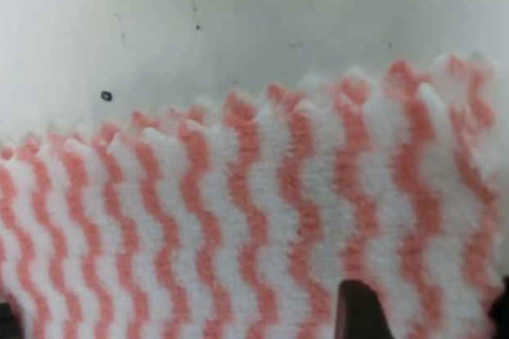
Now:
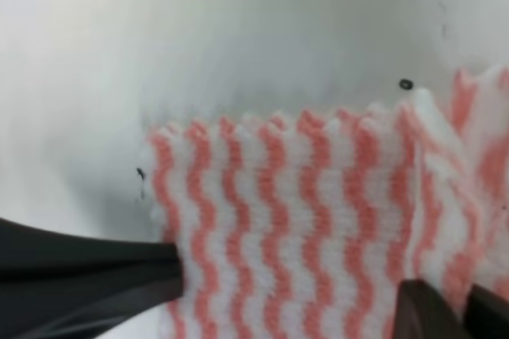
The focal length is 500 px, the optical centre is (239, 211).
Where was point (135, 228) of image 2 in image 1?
out of view
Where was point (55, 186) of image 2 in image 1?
out of view
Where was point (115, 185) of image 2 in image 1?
out of view
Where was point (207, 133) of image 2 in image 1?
out of view
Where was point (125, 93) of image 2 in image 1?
out of view
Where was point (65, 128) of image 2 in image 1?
out of view
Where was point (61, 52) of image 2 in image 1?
out of view
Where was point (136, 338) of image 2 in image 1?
out of view
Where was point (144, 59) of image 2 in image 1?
out of view
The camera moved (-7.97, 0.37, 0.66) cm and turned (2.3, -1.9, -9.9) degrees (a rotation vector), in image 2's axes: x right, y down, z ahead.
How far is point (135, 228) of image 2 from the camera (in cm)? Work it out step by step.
In image 1: out of view, so can't triangulate
Depth ≈ 19.6 cm
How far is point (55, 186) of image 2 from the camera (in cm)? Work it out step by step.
In image 1: out of view, so can't triangulate
Depth ≈ 21.1 cm
